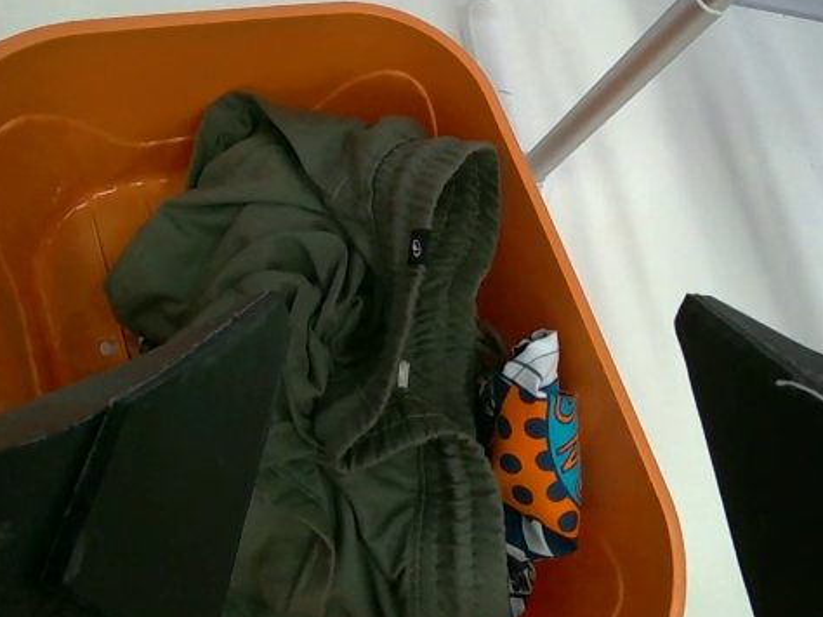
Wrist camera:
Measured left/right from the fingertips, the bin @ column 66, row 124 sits 9.0 inches to the left.
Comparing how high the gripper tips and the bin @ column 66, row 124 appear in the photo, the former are lower.
